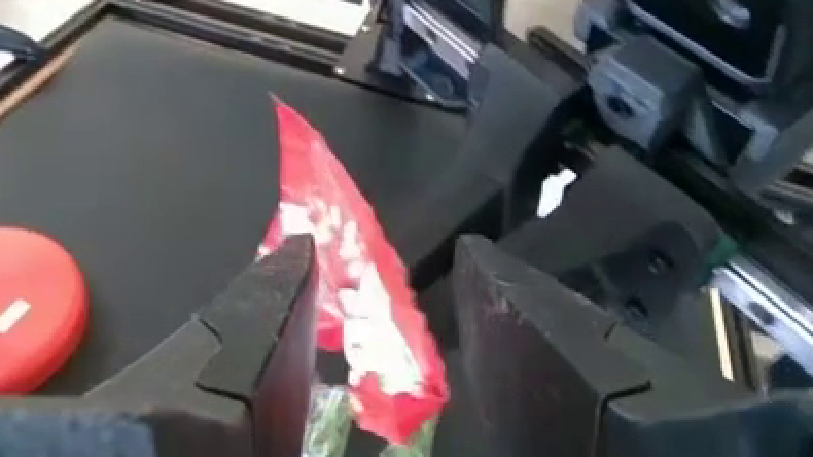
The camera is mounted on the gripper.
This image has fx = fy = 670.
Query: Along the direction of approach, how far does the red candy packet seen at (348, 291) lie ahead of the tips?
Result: 0.7 in
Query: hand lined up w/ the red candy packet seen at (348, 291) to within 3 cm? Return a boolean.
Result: True
